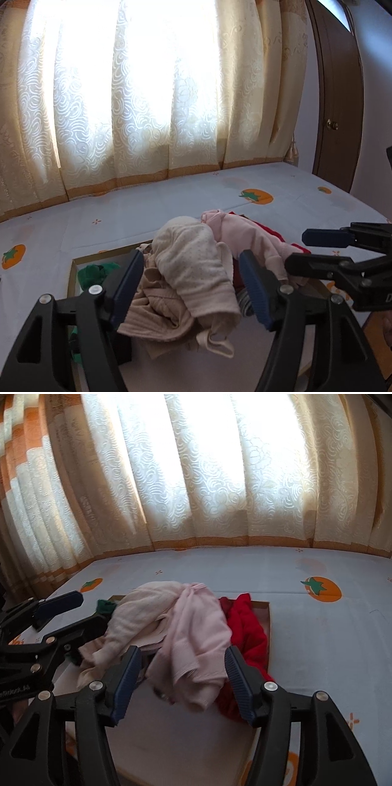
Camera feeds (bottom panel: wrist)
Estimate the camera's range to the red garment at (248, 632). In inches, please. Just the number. 7.0
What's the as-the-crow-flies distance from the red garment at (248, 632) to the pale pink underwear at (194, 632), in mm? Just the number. 60
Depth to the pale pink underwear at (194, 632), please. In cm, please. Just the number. 15.4
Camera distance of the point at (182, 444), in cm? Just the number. 35.7
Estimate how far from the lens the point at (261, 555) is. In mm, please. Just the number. 439
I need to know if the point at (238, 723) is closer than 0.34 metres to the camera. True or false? true
